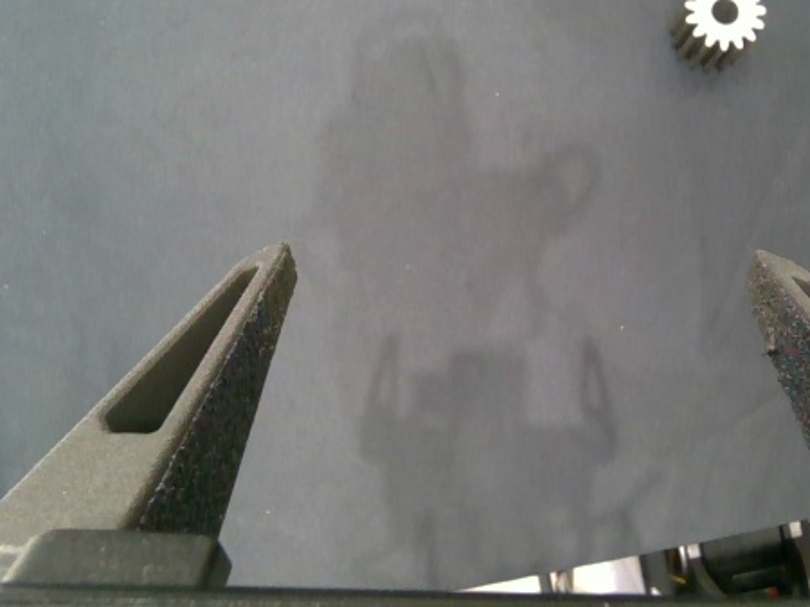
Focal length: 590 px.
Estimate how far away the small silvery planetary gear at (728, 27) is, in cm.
31.1
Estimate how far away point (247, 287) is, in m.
0.107
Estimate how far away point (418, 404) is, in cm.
31.7
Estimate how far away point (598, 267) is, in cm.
32.4
